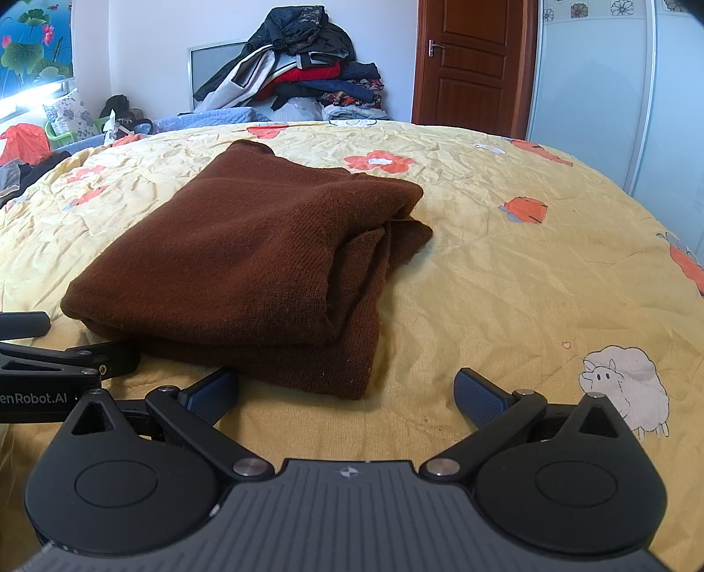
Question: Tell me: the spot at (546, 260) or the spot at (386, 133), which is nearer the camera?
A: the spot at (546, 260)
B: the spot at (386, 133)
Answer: A

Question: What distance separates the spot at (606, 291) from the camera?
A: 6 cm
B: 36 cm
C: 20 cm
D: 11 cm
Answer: C

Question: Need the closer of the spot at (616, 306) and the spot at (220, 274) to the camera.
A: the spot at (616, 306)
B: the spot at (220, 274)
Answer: B

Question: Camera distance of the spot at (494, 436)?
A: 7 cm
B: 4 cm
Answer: A

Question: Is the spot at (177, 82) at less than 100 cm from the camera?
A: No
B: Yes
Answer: A

